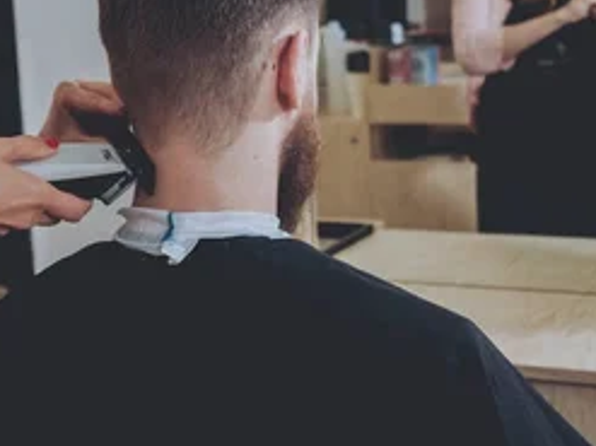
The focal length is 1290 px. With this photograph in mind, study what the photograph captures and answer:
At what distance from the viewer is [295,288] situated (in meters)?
1.12

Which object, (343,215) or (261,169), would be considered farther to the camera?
(343,215)

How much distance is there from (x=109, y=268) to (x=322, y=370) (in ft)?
0.73

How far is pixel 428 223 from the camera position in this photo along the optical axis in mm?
2367

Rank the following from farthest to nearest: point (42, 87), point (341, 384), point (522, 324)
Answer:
point (42, 87) > point (522, 324) > point (341, 384)

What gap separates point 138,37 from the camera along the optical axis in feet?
3.85

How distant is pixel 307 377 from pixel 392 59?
49.9 inches

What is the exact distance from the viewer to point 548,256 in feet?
7.39

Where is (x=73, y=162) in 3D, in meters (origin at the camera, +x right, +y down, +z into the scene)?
(-0.23, -0.06, 1.31)

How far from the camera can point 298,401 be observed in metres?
1.09

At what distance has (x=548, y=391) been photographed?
1862 mm

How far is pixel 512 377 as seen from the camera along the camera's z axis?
113 centimetres

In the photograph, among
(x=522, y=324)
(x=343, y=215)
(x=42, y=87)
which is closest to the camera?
(x=522, y=324)

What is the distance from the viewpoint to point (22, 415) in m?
1.17

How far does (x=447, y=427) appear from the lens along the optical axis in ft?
3.55

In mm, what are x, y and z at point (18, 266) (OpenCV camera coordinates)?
(-692, 108, 3164)

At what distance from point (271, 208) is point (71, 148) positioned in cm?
25

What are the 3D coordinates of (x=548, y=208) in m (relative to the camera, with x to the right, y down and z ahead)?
(0.43, -0.03, 2.26)

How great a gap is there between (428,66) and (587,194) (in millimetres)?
346

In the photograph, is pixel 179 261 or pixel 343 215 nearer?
pixel 179 261

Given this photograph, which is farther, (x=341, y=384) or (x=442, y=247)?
(x=442, y=247)

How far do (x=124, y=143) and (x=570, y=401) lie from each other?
2.72ft

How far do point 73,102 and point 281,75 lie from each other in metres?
0.36
